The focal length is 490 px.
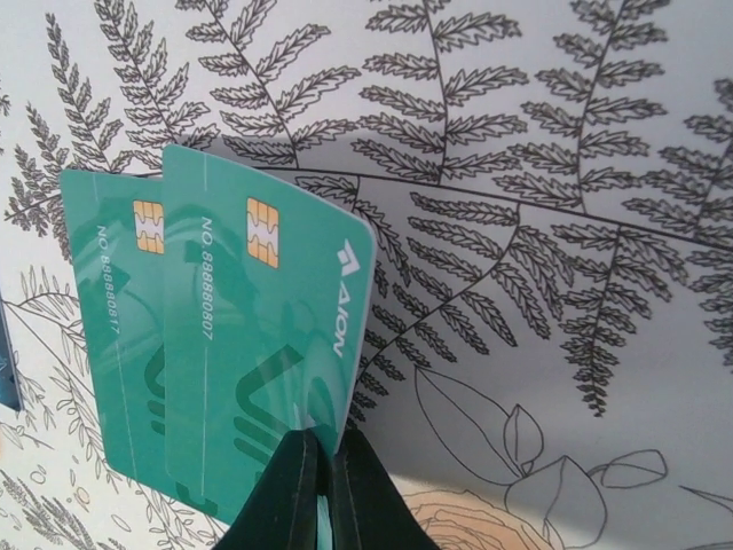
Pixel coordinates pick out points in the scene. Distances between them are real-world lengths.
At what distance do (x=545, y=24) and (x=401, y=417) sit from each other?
6.6 cm

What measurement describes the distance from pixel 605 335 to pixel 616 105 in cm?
3.1

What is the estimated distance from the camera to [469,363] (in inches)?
3.28

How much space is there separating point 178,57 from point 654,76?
74mm

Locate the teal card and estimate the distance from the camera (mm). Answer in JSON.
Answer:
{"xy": [268, 332], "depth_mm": 96}

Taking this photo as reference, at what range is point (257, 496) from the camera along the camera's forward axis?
0.06 metres

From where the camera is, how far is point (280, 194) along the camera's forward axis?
0.08 m

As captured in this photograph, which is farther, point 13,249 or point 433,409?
point 13,249

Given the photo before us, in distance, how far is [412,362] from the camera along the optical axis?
0.287ft

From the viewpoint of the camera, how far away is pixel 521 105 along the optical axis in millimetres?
69

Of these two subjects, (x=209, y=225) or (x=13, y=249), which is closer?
(x=209, y=225)

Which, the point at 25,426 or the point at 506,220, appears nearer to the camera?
the point at 506,220

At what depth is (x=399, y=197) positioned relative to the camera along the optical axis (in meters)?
0.08

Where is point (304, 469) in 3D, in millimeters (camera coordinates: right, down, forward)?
(-10, 29, 73)

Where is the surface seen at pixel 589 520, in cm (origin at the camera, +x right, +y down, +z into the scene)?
(3.7, 4.1, 8.4)

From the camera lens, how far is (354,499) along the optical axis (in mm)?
64

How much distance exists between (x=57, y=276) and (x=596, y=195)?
12.2cm

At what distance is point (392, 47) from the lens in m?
0.07
